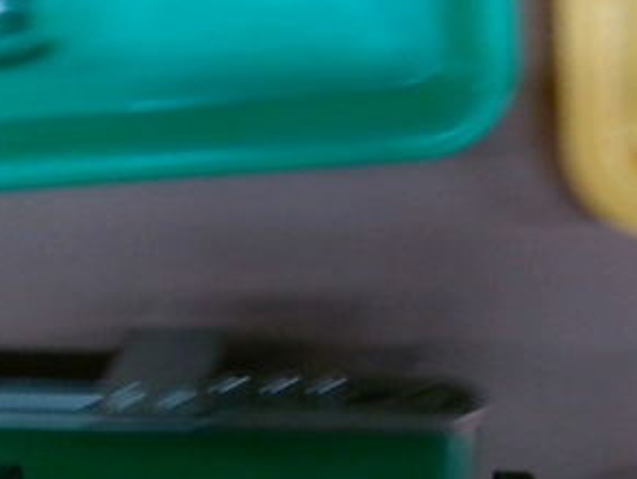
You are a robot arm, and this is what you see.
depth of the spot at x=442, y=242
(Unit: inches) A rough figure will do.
12 inches
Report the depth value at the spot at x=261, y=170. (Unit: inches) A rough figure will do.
11 inches
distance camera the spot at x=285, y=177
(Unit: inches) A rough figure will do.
12 inches
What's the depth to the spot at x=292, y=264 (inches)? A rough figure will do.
12 inches
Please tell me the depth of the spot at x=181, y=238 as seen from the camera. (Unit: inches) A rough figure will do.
12 inches
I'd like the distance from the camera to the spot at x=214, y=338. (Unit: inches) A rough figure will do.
12 inches
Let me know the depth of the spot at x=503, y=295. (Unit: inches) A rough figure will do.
12 inches
